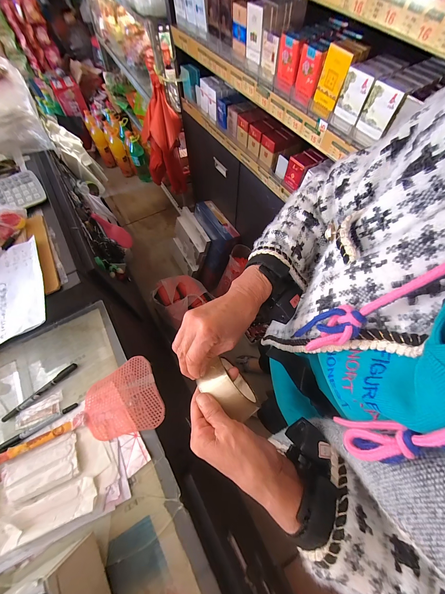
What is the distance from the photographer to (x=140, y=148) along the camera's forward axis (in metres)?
1.579

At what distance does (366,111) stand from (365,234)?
35.5 cm

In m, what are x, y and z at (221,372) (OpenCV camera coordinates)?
(-0.001, 0.093, 0.271)

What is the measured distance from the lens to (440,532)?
0.136 m

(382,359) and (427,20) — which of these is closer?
(382,359)

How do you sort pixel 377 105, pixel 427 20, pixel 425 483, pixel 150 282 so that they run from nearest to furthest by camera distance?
1. pixel 425 483
2. pixel 427 20
3. pixel 377 105
4. pixel 150 282

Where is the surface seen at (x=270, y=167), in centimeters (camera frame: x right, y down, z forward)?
(15.0, -40.2, 68.0)

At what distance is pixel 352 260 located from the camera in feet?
0.678

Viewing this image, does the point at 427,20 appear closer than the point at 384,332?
No

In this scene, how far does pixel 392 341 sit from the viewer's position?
7.18 inches

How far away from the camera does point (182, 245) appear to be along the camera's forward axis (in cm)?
126.3

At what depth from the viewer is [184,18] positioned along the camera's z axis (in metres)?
0.659

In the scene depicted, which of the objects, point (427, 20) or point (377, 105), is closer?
point (427, 20)

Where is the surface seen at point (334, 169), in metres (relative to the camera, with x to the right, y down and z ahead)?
(0.147, -0.166, 0.286)

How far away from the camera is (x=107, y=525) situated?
33.3 centimetres

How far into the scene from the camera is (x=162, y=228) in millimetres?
1617

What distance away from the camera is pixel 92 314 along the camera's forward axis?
480 mm

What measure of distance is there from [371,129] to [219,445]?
569mm

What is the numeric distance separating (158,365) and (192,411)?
0.868 meters

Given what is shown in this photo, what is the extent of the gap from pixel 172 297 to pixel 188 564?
0.917m

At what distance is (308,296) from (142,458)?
373mm

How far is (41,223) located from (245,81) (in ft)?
2.055

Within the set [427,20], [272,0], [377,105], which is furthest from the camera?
[272,0]
